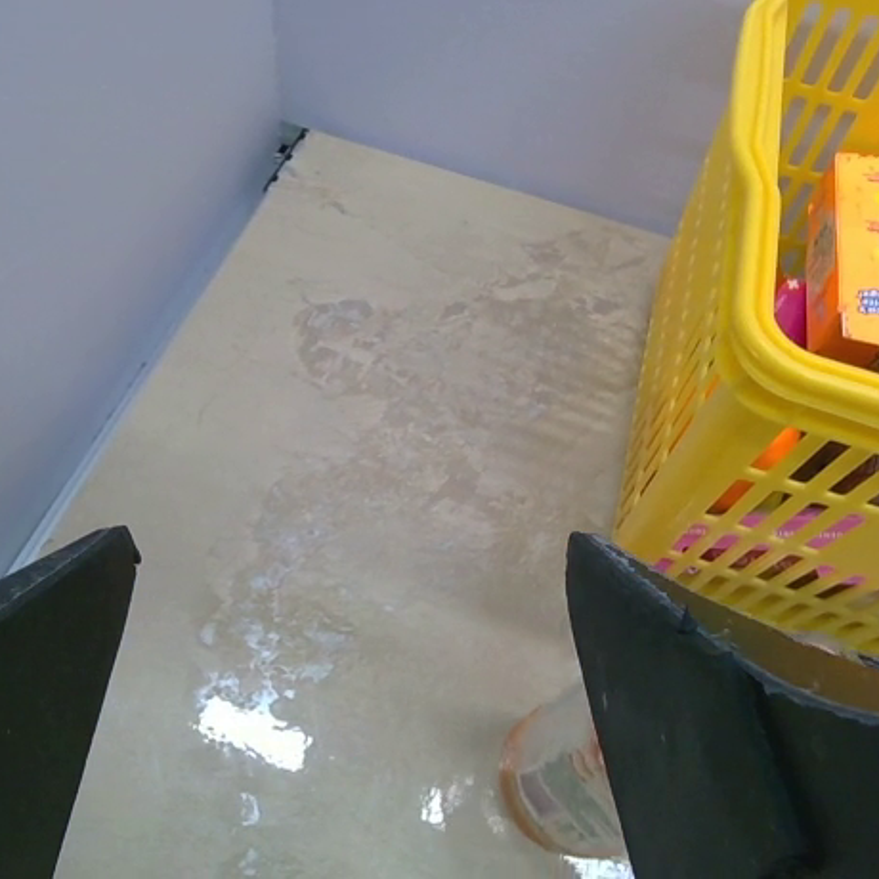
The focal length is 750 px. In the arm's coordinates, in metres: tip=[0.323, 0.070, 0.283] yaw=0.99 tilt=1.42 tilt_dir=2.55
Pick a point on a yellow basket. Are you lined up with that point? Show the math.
Yellow basket: at (862, 56)
Going straight down, the gripper lands at: (329, 768)
Gap right in the picture ≈ 0.284 m
Gap up in the picture ≈ 0.337 m
Picture right, in the arm's axes = (cos(yaw), sin(yaw)) = (cos(0.99), sin(0.99)) = (0.549, 0.836)
Picture up, in the arm's axes = (-sin(yaw), cos(yaw)) = (-0.836, 0.549)
Move = gap right · picture right + gap up · picture up = 0.284 · (0.549, 0.836) + 0.337 · (-0.836, 0.549) = (-0.126, 0.422) m
Goal = tip + move = (0.323, 0.070) + (-0.126, 0.422) = (0.197, 0.492) m
Distance to move = √((-0.126)² + 0.422²) = 0.440 m
Lined up (within 0.02 m)? 0.440 ≥ 0.02, so no
